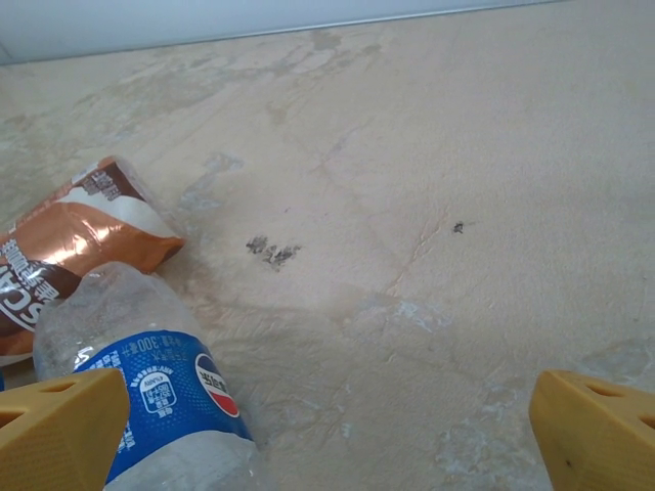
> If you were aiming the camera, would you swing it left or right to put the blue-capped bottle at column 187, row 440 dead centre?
left
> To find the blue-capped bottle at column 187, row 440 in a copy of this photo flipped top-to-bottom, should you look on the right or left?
left
